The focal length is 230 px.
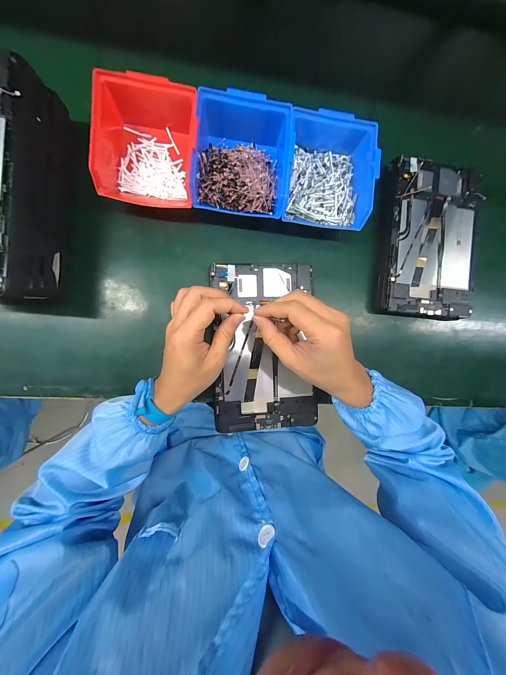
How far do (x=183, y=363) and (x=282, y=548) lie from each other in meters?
0.20

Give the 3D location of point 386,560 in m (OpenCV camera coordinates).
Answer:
(0.126, 0.211, 0.216)

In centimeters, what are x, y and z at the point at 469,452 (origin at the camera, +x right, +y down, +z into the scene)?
(62.8, 33.2, 66.4)

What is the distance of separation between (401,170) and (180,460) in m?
0.59

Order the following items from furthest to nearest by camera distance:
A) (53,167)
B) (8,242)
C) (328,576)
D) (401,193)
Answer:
(401,193) → (53,167) → (8,242) → (328,576)

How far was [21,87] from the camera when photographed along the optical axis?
23.0cm

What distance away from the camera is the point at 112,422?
0.850 feet

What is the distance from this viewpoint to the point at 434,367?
39.5cm

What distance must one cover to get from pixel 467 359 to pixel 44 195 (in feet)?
2.18

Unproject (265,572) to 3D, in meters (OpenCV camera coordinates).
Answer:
(0.011, 0.200, 0.194)

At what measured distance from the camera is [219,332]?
0.25 m

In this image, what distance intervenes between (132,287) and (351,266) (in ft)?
1.12

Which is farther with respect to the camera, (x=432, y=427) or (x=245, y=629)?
(x=432, y=427)

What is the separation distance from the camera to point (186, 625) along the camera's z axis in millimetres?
179

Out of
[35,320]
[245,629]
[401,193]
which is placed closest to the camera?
[245,629]

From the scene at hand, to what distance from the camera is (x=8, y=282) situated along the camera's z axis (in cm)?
23.2

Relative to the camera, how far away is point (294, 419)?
1.110 feet

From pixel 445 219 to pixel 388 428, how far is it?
1.135ft

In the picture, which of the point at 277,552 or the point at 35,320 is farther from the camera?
the point at 35,320

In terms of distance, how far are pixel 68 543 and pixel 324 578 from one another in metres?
0.25

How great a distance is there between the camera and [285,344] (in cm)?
24.4

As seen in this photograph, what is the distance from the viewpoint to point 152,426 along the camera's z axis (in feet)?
0.87
